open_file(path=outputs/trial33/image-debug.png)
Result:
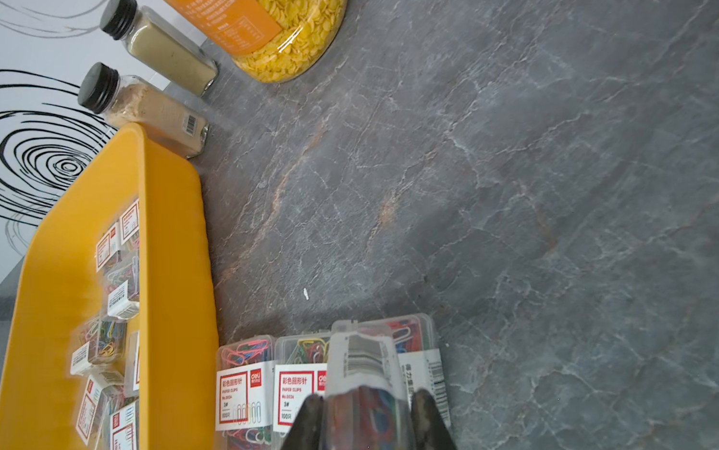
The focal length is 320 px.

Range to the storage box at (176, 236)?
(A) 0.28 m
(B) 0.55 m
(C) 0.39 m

(A)

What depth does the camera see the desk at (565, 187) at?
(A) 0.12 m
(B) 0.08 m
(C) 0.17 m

(C)

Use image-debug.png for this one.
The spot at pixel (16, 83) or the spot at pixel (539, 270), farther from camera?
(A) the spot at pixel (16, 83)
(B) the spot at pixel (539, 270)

(A)

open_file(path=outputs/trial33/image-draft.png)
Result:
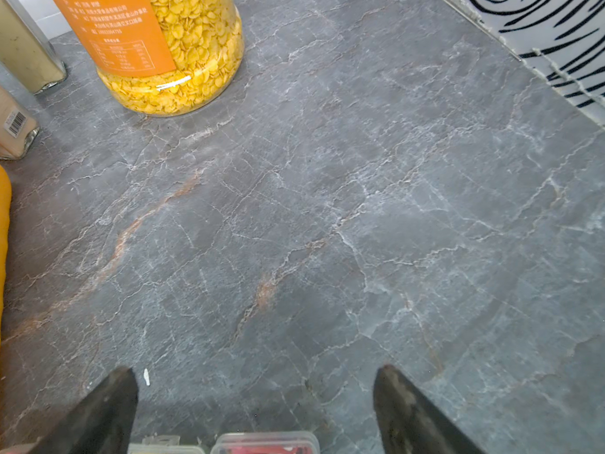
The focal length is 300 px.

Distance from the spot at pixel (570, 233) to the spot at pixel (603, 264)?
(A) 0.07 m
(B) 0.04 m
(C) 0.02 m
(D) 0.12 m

(C)

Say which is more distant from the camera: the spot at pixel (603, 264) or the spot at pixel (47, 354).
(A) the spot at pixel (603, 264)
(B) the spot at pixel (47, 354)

(A)

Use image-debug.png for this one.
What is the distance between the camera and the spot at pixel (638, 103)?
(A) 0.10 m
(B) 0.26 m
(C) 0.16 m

(C)

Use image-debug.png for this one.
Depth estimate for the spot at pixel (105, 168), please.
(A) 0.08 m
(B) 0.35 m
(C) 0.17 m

(B)

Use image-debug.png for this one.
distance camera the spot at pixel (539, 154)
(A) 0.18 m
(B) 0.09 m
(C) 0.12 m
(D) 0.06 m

(A)

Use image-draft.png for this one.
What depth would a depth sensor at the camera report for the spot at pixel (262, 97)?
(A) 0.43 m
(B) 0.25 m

(B)

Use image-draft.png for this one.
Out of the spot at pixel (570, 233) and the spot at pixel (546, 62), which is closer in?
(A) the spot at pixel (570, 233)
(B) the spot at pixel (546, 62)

(A)

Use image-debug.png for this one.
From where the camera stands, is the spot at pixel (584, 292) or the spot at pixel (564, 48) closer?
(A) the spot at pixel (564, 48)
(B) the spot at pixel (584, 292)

(B)

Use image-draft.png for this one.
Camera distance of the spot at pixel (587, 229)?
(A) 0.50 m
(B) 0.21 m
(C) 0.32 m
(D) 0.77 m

(B)

